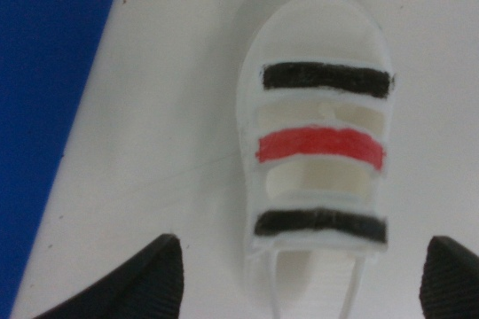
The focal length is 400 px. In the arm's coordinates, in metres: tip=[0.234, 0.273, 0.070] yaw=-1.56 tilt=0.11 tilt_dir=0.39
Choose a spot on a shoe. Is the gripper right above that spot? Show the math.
Shoe: pixel (318, 133)
Where the gripper would land: (302, 263)
Offset right in the picture ≈ 0.004 m
Offset up in the picture ≈ 0.037 m
Picture right, in the arm's axes = (cos(yaw), sin(yaw)) = (cos(-1.56), sin(-1.56)) = (0.011, -1.000)
Picture up, in the arm's axes = (-sin(yaw), cos(yaw)) = (1.000, 0.011)
Move = offset right × picture right + offset up × picture up = 0.004 × (0.011, -1.000) + 0.037 × (1.000, 0.011) = (0.037, -0.004) m
New position = tip + move = (0.234, 0.273) + (0.037, -0.004) = (0.271, 0.269) m
Length of the move = √(0.037² + (-0.004)²) = 0.037 m
Lined up (within 0.02 m)? 0.037 ≥ 0.02, so no
